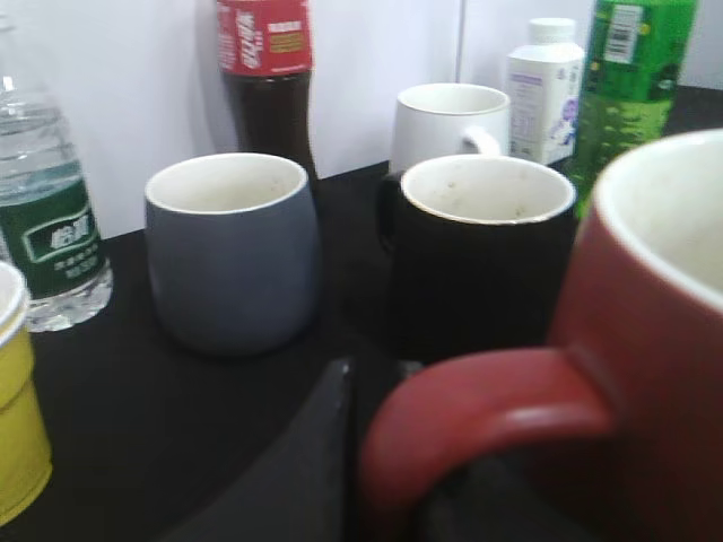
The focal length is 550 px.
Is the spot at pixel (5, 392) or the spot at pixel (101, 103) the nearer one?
the spot at pixel (5, 392)
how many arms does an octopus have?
eight arms
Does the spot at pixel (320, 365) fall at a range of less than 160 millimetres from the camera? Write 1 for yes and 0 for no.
0
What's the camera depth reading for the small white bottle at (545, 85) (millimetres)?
Roughly 481 millimetres.
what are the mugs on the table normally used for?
drinking hot drinks like coffee or tea
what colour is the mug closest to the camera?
The closest mug is red.
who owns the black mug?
I can't tell from the photo who owns the black mug.
